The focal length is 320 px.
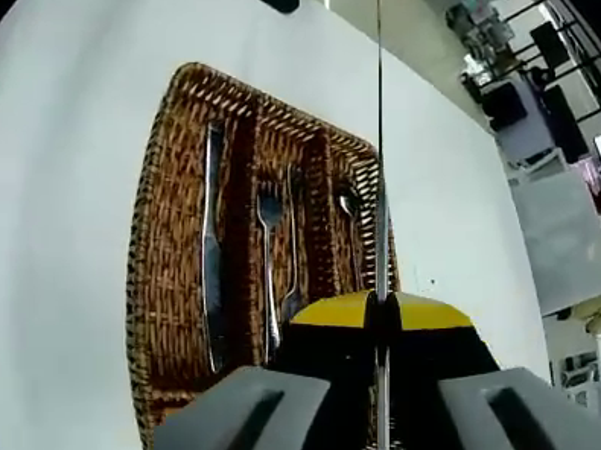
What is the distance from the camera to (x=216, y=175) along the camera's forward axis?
0.287 meters

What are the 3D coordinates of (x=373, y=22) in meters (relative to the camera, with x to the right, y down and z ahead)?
(0.596, -1.820, 2.418)

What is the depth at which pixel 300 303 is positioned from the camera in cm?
30.2

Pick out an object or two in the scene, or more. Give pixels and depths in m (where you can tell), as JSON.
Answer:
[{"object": "wicker tray", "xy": [163, 274], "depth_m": 0.237}, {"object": "spoon", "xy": [353, 228], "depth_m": 0.368}, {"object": "knife", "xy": [210, 244], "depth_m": 0.267}, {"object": "thin utensil", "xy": [379, 145]}]

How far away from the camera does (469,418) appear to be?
50 millimetres

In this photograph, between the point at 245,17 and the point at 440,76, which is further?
the point at 440,76

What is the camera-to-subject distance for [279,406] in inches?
2.42

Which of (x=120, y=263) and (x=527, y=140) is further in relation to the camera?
(x=527, y=140)

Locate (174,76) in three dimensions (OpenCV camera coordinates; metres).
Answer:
(-0.110, -0.112, 0.229)

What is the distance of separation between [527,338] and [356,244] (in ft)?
2.026

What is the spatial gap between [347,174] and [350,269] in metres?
0.117

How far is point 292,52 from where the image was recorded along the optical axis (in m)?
0.402

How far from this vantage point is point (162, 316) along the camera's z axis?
22.6cm

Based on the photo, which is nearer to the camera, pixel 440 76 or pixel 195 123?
pixel 195 123

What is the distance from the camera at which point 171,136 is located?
0.267 metres

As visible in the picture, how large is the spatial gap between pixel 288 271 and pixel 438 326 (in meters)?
0.226

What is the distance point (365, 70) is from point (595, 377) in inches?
105.35

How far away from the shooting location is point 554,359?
6.163 ft
